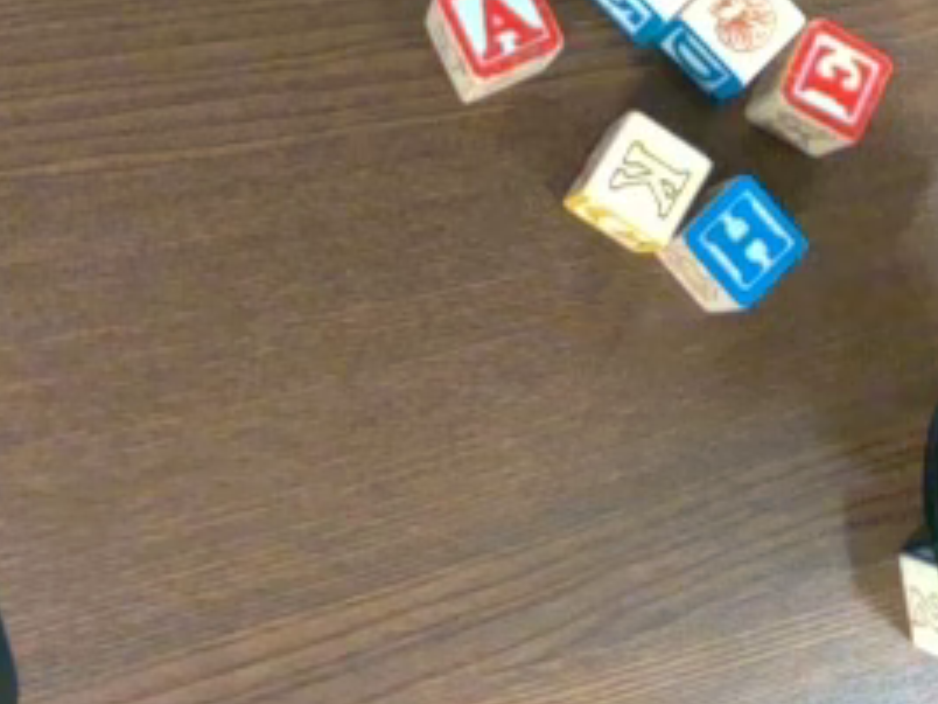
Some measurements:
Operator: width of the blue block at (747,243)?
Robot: Best guess: 3.0 centimeters.
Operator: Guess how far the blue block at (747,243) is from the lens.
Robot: Estimated at 34.6 centimeters.
